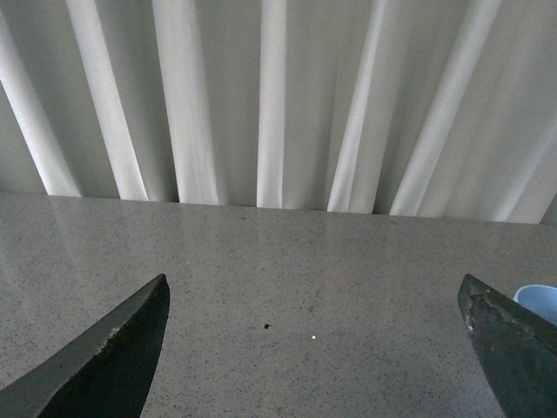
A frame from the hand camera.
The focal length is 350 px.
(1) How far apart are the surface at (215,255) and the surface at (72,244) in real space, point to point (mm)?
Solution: approx 239 mm
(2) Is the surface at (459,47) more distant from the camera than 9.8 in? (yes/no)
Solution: yes
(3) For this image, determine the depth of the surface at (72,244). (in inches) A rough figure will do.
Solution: 22 in from the camera.
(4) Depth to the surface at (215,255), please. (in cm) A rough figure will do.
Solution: 55 cm, roughly.
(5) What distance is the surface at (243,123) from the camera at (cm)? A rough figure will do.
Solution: Somewhere near 61 cm.
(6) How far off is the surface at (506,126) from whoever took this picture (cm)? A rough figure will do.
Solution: About 57 cm from the camera.
